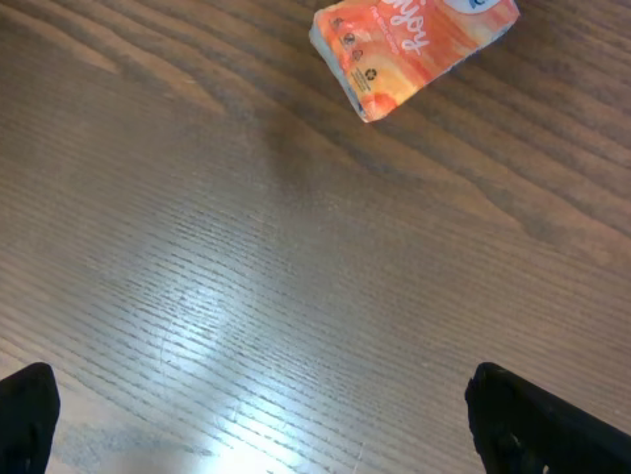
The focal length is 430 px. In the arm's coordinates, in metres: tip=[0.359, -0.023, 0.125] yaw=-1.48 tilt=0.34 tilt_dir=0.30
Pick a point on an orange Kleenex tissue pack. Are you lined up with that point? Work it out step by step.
Orange Kleenex tissue pack: pixel (391, 44)
Going straight down, the gripper lands at: (275, 270)
Gap right in the picture ≈ 0.049 m
Gap up in the picture ≈ 0.104 m
Picture right, in the arm's axes = (cos(yaw), sin(yaw)) = (cos(-1.48), sin(-1.48)) = (0.091, -0.996)
Picture up, in the arm's axes = (-sin(yaw), cos(yaw)) = (0.996, 0.091)
Move = gap right * picture right + gap up * picture up = 0.049 * (0.091, -0.996) + 0.104 * (0.996, 0.091) = (0.108, -0.039) m
New position = tip + move = (0.359, -0.023) + (0.108, -0.039) = (0.467, -0.062) m
Length of the move = sqrt(0.108^2 + (-0.039)^2) = 0.115 m
Lined up (within 0.02 m)? 0.115 >= 0.02, so no
